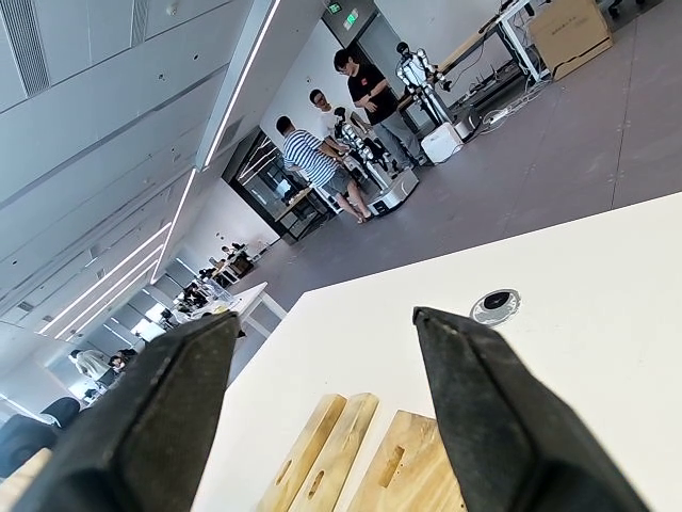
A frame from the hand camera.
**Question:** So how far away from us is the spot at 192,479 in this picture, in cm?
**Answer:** About 7.0 cm.

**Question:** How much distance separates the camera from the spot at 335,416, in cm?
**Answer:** About 39.3 cm.

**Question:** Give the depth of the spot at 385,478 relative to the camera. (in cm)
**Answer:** About 26.6 cm.

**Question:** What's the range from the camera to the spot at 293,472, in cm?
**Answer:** About 35.1 cm.

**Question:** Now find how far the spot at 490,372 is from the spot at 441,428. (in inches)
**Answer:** About 1.1 in.

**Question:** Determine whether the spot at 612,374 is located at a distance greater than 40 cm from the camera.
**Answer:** Nope.

